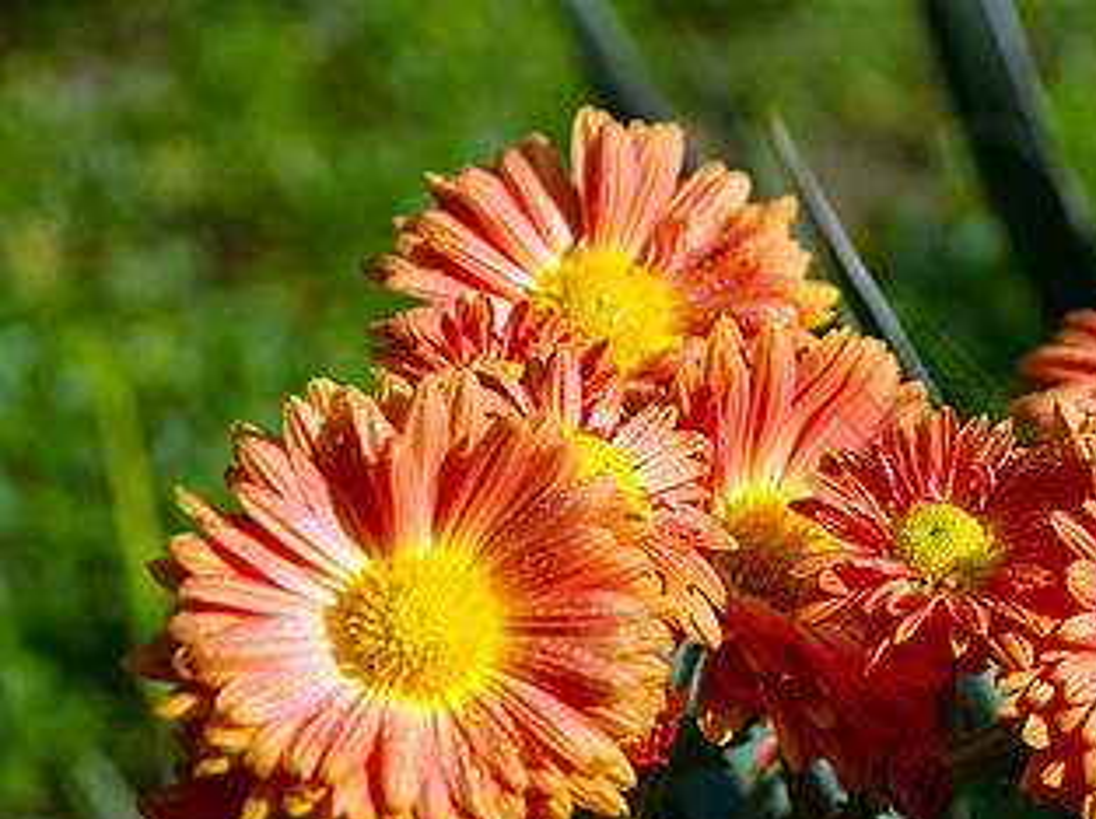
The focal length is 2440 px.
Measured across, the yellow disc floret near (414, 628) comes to 1.9 cm.
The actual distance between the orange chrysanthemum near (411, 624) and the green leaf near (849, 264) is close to 10.2 cm.
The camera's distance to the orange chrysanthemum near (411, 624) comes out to 26.5 cm.
